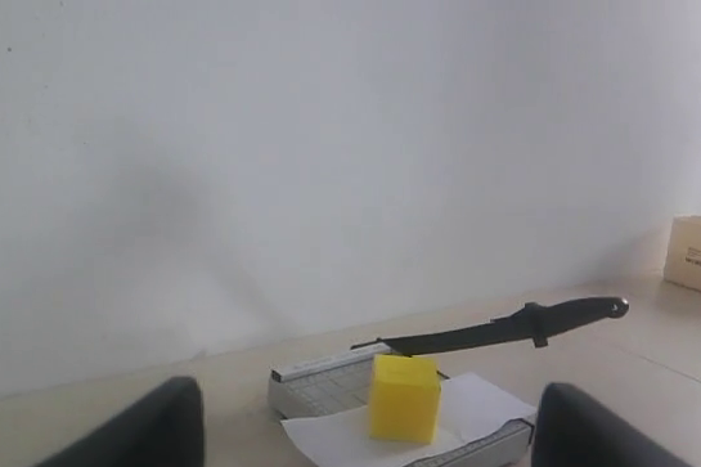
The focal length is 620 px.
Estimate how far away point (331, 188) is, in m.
0.812
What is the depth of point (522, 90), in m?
0.969
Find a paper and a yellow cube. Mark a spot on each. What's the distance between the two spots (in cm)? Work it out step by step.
Paper: pixel (475, 408), depth ≈ 66.5 cm
Yellow cube: pixel (403, 402), depth ≈ 57.7 cm
Difference across the image ≈ 8.5 cm
Depth difference = 66.5 − 57.7 = 8.8 cm
Distance = √(difference across the image² + depth difference²) = √(8.5² + 8.8²) = 12.2 cm
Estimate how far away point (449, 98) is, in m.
0.881
